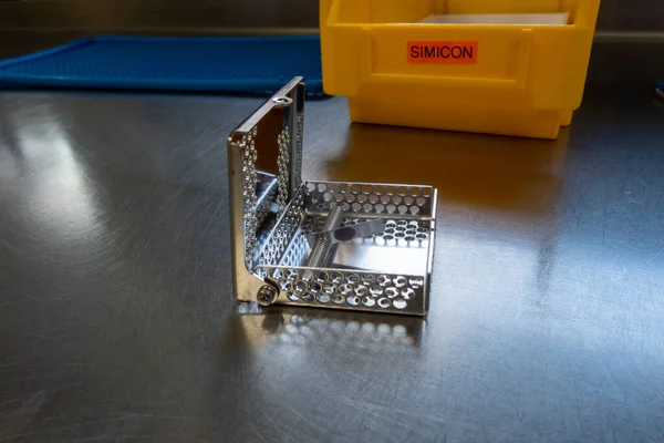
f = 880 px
**Depth estimate for the metal perforated holder, please.**
459 millimetres

**From this vantage point, how far off is the red label?**
548 millimetres

**Tell me how far into the scene the spot at (x=625, y=347) sits, measured from the camera.**
370 millimetres

**depth from camera for the spot at (x=639, y=307)**
390 millimetres

